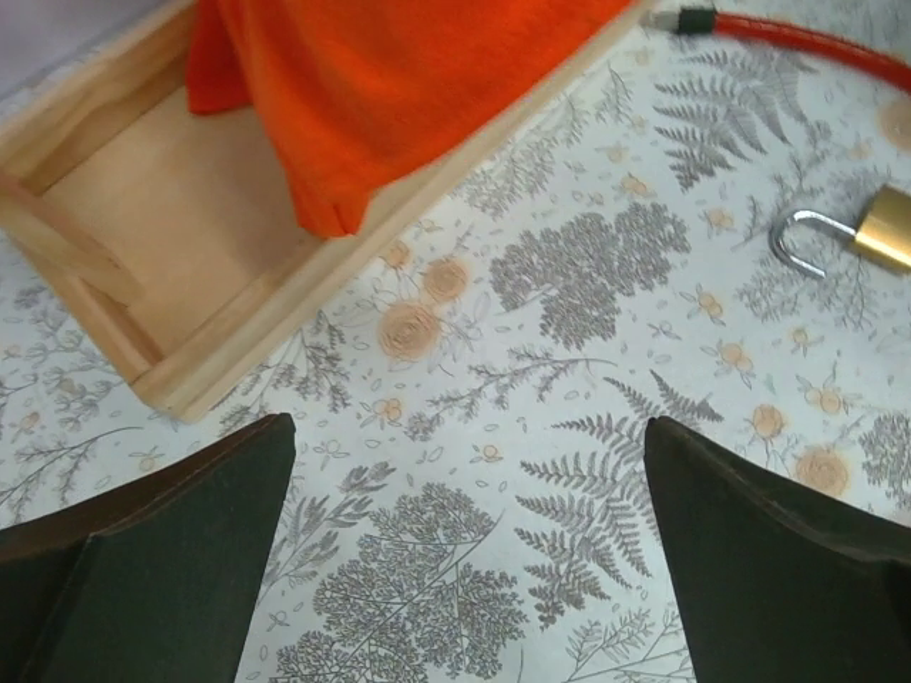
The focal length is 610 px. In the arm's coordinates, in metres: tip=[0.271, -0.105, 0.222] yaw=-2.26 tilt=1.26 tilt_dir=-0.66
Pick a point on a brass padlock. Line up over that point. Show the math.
Brass padlock: pixel (891, 238)
Going straight down, the gripper lands at: (510, 521)
Gap right in the picture ≈ 0.234 m
Gap up in the picture ≈ 0.160 m
Picture right, in the arm's axes = (cos(yaw), sin(yaw)) = (cos(-2.26), sin(-2.26)) = (-0.636, -0.772)
Picture up, in the arm's axes = (-sin(yaw), cos(yaw)) = (0.772, -0.636)
Move = gap right × picture right + gap up × picture up = 0.234 × (-0.636, -0.772) + 0.160 × (0.772, -0.636) = (-0.025, -0.282) m
Target = tip + move = (0.271, -0.105) + (-0.025, -0.282) = (0.246, -0.387) m
Length of the move = √((-0.025)² + (-0.282)²) = 0.283 m
Lined up before moving (within 0.02 m)? 0.283 ≥ 0.02, so no
